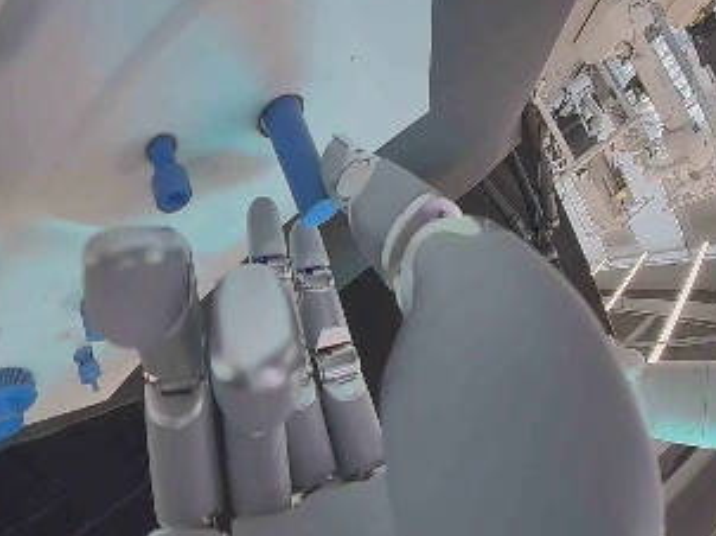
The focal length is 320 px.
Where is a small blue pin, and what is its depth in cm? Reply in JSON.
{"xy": [162, 174], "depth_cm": 8.7}
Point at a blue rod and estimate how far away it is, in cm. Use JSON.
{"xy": [295, 162], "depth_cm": 11.4}
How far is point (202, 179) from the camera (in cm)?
12.4
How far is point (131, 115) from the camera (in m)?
0.076
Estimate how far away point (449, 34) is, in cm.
16.0
